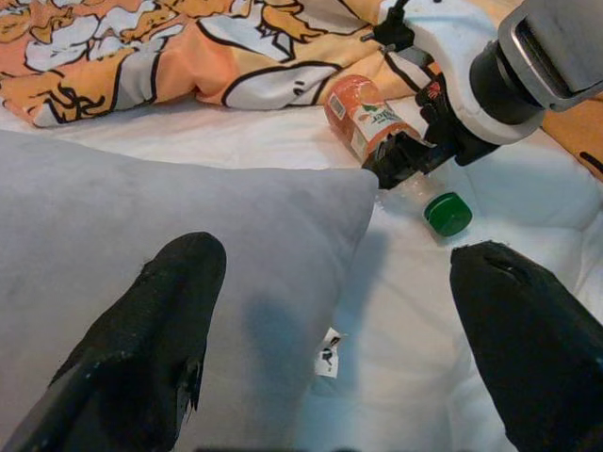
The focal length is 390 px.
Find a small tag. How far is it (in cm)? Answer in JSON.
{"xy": [327, 358], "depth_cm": 20.1}
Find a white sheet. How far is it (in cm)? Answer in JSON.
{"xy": [409, 391], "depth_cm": 26.1}
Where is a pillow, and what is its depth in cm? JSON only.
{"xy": [87, 214], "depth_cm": 16.7}
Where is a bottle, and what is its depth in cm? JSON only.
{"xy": [361, 117], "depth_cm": 36.0}
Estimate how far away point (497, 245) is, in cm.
9.2
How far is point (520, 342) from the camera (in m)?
0.074
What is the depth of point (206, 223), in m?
0.172
